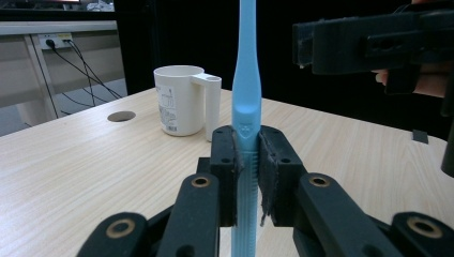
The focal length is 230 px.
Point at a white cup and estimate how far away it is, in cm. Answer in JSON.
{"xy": [183, 81], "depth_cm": 32.3}
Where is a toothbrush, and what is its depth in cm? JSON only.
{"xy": [246, 106], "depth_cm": 8.6}
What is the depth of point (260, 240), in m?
0.210
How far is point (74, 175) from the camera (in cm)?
27.8
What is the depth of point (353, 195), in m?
0.266
